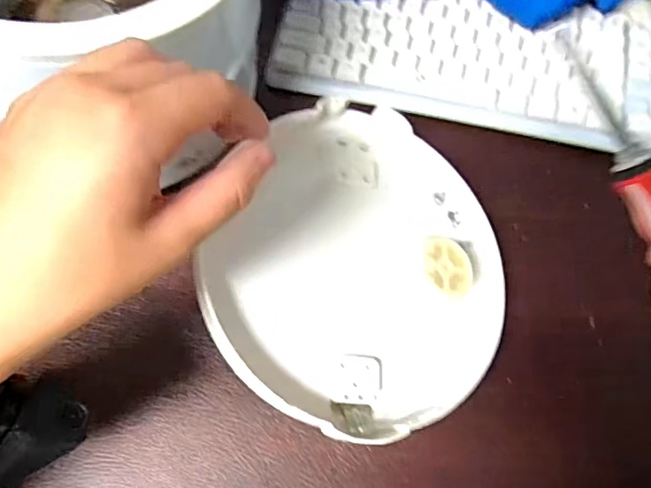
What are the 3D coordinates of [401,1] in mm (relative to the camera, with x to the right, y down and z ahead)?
(65, -210, 448)

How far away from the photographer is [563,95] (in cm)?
40.9

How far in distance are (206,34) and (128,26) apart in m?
0.071

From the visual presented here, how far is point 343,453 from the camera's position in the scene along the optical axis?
1.096ft

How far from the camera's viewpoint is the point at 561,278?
1.278 ft

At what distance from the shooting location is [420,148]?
1.279 ft

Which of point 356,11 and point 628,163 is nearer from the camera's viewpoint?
point 628,163

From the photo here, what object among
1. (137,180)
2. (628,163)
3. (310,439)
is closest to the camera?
(137,180)

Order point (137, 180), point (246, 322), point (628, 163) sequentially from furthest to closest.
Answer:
point (246, 322) > point (628, 163) > point (137, 180)

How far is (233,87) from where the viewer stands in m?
0.195

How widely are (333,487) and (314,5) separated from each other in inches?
14.89

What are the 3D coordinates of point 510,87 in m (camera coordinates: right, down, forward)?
(0.150, -0.126, 0.419)

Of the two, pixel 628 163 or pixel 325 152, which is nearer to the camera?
pixel 628 163

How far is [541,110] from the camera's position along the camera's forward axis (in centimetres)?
41.1

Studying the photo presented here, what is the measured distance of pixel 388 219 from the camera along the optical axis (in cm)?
37.4

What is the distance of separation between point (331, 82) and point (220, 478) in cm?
30.6

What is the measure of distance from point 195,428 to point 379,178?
21.1cm

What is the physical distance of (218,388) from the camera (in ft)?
1.136

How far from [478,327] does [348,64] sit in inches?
9.22

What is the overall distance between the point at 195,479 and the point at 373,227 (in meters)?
0.202

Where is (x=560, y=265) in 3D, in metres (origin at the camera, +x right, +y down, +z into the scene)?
(0.177, 0.016, 0.390)

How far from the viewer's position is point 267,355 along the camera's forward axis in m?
0.303

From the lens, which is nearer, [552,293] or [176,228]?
[176,228]
